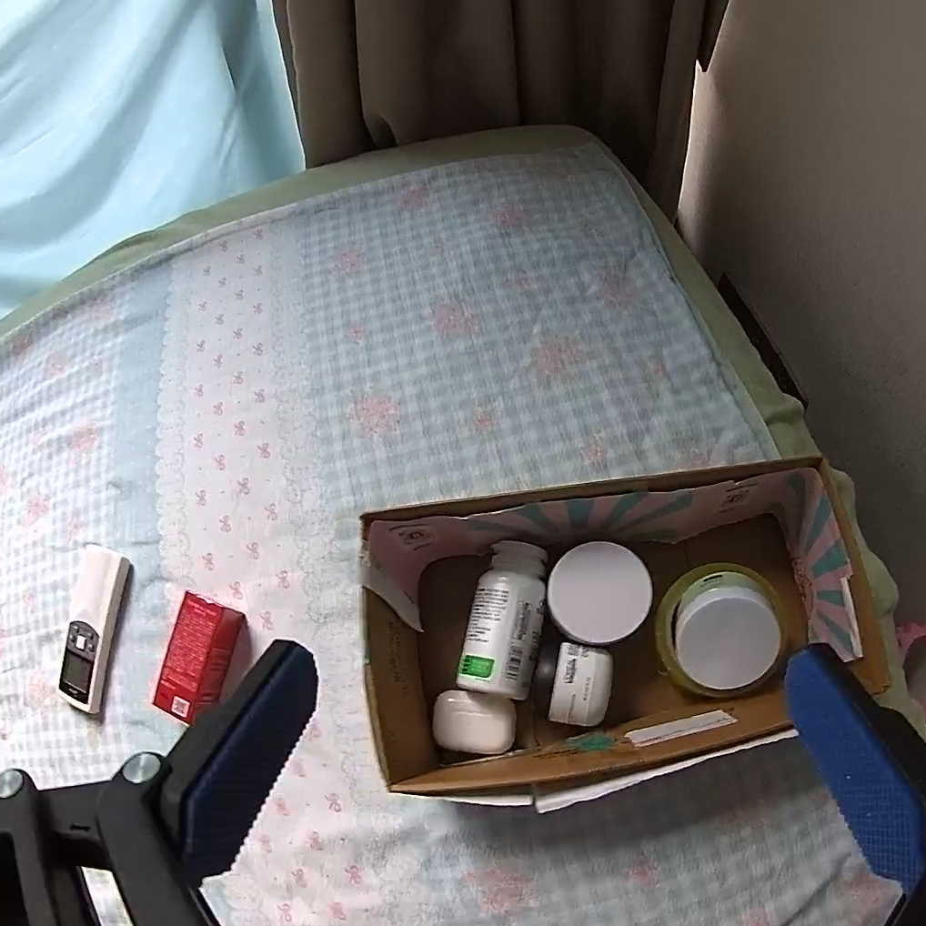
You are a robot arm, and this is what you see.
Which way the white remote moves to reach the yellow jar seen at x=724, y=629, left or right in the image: right.
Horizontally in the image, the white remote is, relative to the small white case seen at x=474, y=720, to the left.
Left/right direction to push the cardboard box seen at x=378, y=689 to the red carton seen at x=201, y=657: left.
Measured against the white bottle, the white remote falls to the left in the image.
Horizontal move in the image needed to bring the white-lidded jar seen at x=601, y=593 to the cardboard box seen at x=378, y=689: left.
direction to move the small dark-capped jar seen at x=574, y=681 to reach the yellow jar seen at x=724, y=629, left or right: right
